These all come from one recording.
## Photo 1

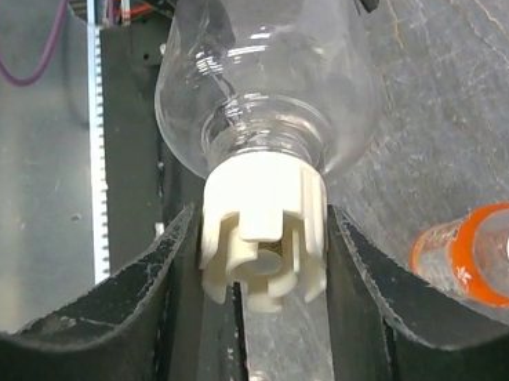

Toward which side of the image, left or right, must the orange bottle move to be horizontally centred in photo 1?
left
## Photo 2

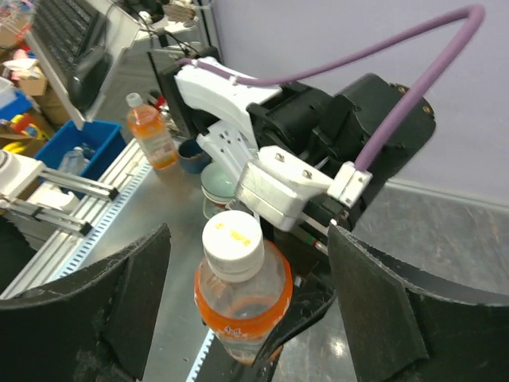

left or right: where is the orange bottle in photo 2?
left
